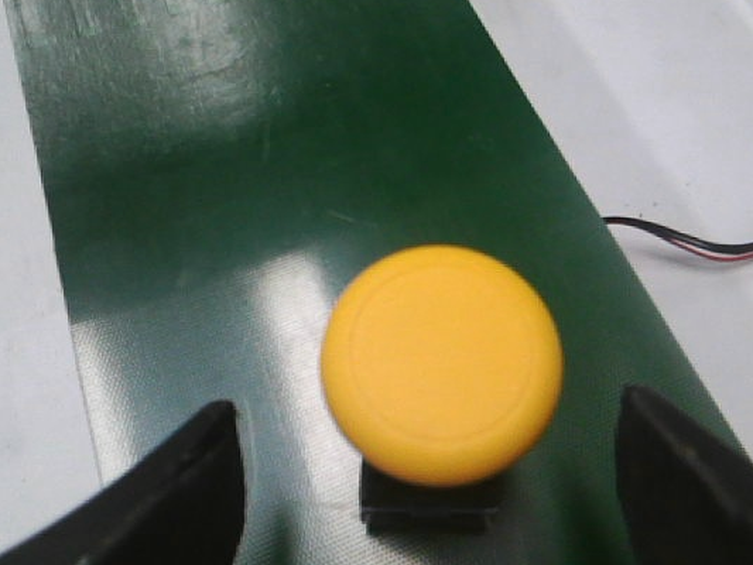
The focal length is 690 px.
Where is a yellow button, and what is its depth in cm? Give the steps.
Pixel: (442, 355)
Opposite edges: (387, 257), (495, 473)
Apparent size = sqrt((495 - 387)**2 + (473 - 257)**2) = 241 px
Physical size ~ 3.9 cm
Distance = focal length * physical size / apparent size = 690 * 3.9 / 241 = 11.2 cm
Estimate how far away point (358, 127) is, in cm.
21.9
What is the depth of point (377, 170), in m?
0.212
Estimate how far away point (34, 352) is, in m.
0.254
